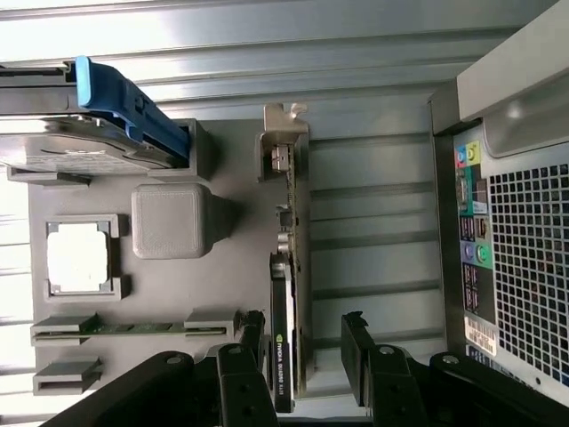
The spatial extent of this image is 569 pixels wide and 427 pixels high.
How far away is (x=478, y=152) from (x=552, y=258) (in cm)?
8.5

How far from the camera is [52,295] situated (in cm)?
25.9

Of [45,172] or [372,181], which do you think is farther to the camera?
[372,181]

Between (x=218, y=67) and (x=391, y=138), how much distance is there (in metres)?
0.149

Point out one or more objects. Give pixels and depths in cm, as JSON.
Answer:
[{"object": "gpu", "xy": [288, 222], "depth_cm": 19.9}]

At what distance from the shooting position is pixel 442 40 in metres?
0.277

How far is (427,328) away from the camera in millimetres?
281

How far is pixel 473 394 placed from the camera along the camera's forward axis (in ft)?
0.290

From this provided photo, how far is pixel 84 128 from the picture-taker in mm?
133

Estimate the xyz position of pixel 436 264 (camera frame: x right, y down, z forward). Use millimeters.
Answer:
(122, 38, 280)

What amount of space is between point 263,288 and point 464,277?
6.01 inches

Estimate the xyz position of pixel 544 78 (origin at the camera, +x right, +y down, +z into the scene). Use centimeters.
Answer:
(11.6, -6.2, 15.3)

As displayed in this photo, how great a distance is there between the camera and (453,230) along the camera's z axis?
0.861 feet

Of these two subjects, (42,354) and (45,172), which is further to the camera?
(42,354)

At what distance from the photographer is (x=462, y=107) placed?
0.220 m

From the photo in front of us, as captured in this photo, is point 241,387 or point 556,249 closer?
point 241,387

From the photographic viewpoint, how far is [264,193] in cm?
27.3

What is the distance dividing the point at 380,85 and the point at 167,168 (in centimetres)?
17.6
